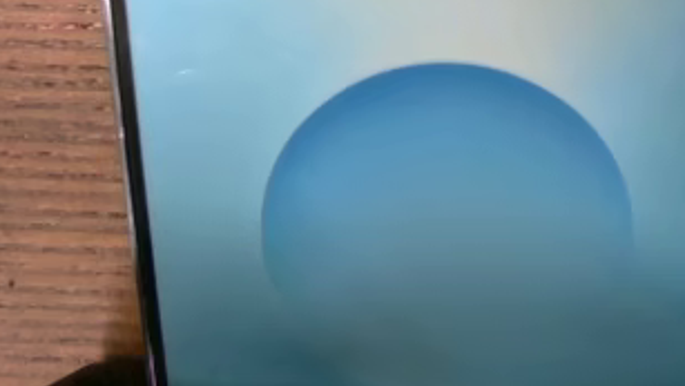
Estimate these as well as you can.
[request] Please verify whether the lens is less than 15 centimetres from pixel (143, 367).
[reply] Yep
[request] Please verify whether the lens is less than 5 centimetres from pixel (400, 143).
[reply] Nope
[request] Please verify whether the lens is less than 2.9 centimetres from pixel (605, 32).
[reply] Nope
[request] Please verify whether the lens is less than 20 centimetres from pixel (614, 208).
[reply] Yep
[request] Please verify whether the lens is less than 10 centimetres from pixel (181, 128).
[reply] Yep
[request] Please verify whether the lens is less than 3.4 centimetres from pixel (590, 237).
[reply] Nope
